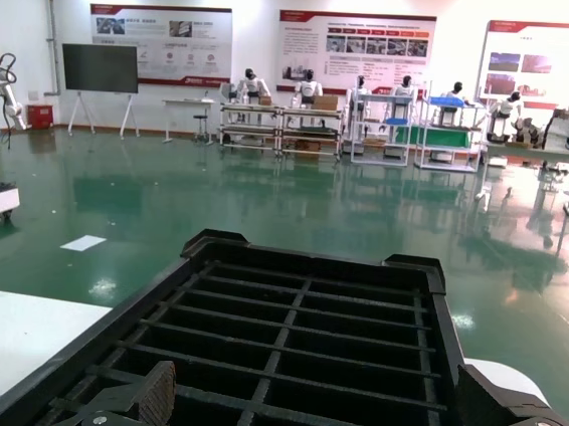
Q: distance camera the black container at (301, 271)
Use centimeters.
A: The camera is separated from the black container at (301, 271) by 53.9 cm.
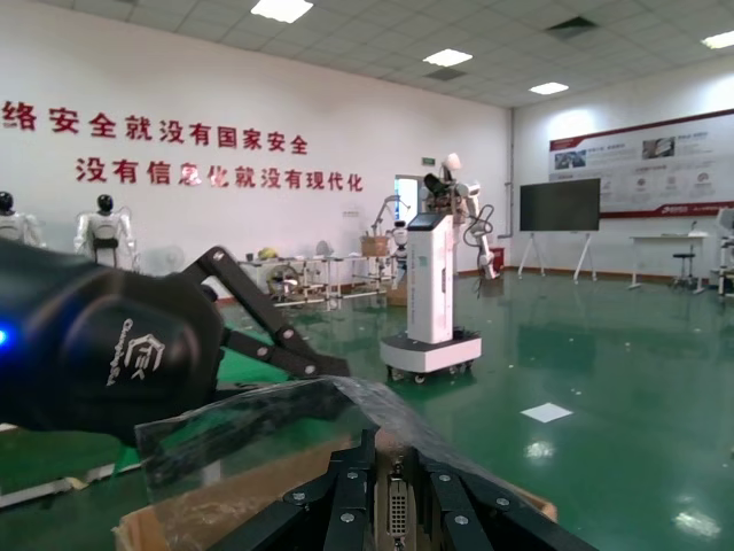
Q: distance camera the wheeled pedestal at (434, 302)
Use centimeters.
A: The camera is separated from the wheeled pedestal at (434, 302) by 310.1 cm.
